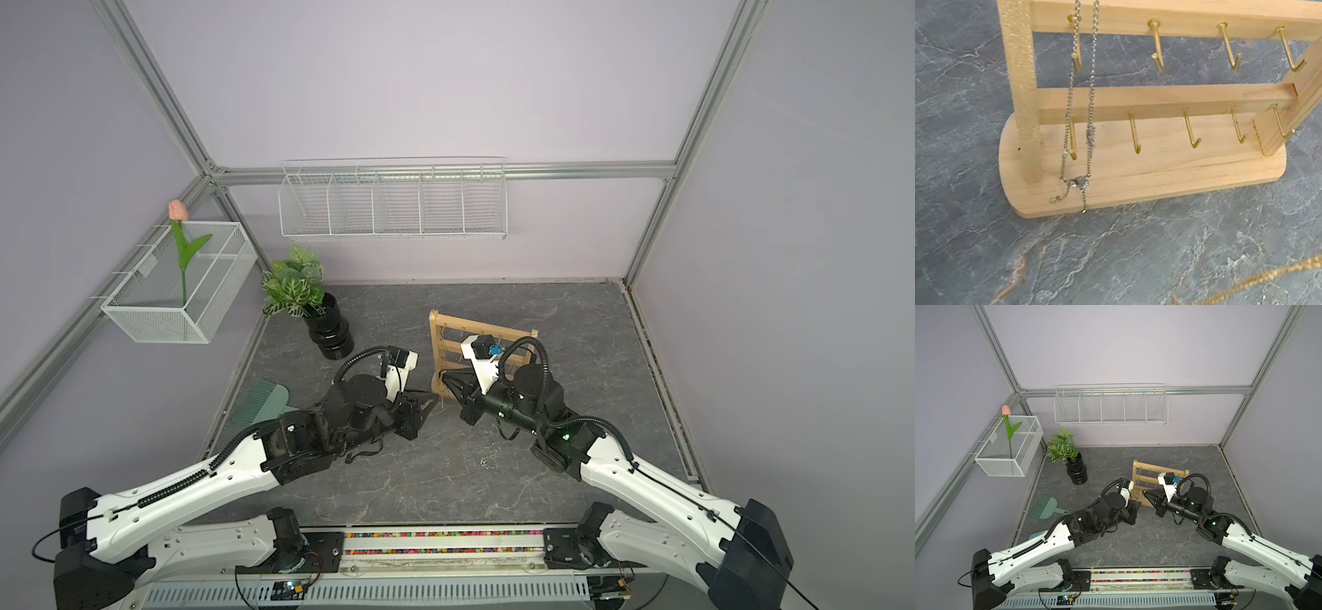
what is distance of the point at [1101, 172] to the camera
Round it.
36 cm

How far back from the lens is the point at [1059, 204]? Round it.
35 cm

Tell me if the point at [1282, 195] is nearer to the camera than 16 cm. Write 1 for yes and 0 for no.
0

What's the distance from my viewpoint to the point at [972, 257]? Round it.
34 cm

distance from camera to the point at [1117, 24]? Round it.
22 cm

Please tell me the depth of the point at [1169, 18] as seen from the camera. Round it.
22 cm

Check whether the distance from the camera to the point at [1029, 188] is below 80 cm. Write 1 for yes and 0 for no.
1

